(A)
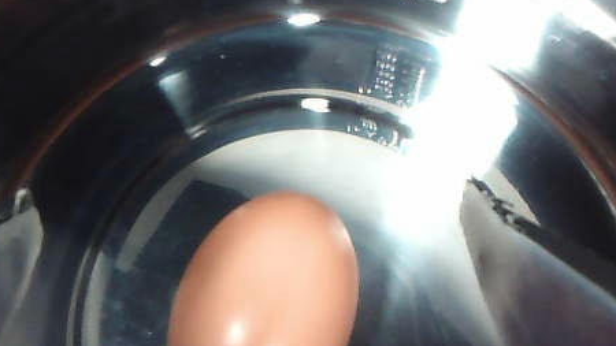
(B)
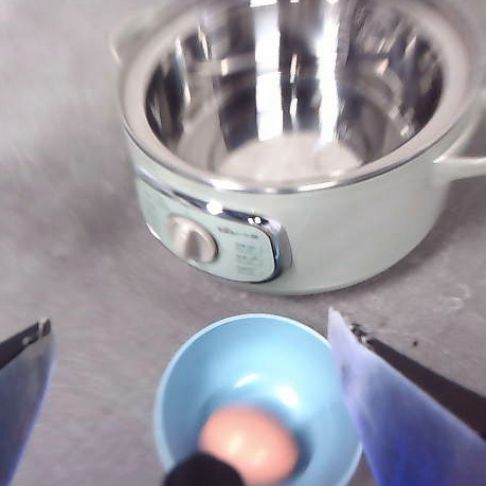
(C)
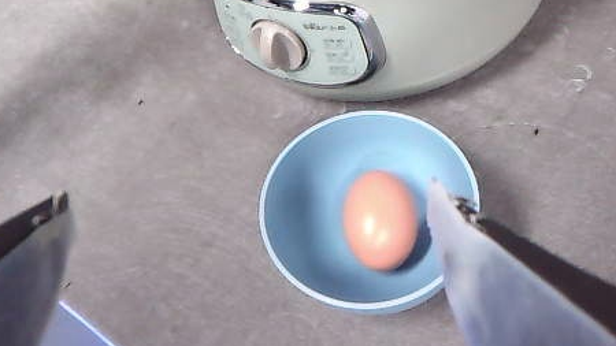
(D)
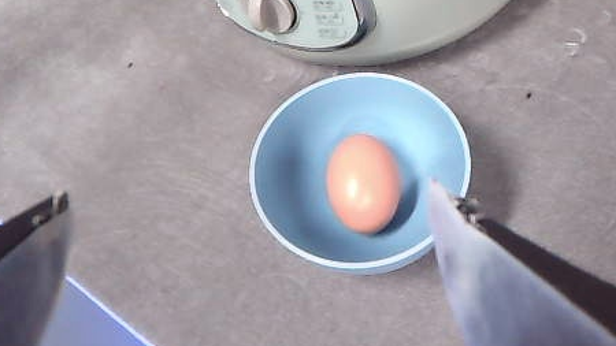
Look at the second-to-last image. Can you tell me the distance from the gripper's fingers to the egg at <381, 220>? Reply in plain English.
I estimate 23.3 centimeters.
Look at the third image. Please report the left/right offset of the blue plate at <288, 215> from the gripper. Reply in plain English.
Roughly 2.0 centimeters right.
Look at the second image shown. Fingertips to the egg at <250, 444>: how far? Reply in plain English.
approx 18.7 centimeters
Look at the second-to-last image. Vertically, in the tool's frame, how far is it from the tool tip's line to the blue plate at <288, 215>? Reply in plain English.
13.3 centimeters down in the tool frame.
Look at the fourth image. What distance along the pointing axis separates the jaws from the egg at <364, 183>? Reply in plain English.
The egg at <364, 183> is 19.1 centimeters ahead.
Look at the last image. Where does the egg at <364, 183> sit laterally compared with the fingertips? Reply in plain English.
About 6.2 centimeters right.
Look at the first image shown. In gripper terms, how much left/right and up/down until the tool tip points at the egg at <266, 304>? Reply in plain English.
0.2 centimeters right and 2.2 centimeters down in the tool frame.
